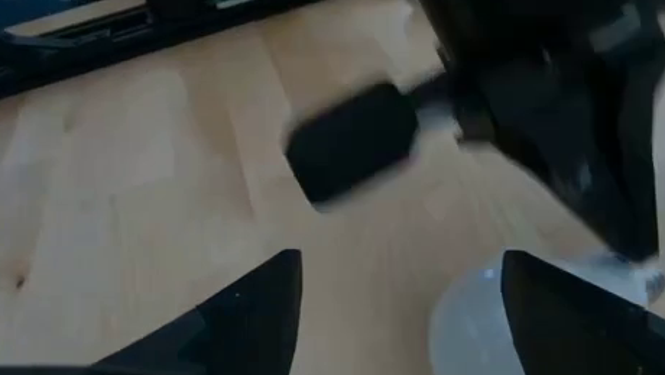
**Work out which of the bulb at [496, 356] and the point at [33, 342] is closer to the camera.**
The bulb at [496, 356]

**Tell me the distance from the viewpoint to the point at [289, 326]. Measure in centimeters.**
9.4 cm

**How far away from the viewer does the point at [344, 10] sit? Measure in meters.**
0.431 m

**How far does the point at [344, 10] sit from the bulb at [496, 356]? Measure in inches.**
13.5 in

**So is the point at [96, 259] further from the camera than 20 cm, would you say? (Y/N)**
Y

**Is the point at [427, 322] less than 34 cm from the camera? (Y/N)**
Y

